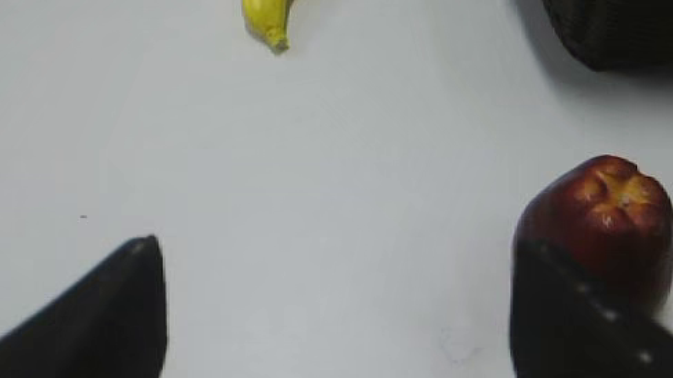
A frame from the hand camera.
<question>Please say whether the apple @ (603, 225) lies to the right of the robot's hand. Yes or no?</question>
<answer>Yes</answer>
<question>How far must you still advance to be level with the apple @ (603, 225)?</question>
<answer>16.1 centimetres</answer>
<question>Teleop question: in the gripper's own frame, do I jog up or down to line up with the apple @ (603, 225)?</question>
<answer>Down</answer>
